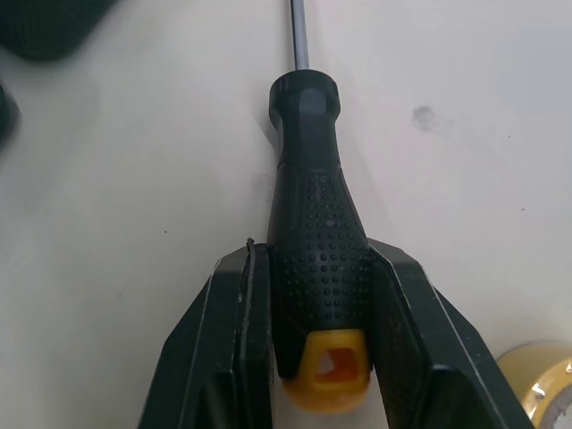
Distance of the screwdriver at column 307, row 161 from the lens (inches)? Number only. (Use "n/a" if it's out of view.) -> 3
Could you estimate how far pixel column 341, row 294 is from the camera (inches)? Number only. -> 3
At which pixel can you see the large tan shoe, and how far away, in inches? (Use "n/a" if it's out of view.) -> n/a
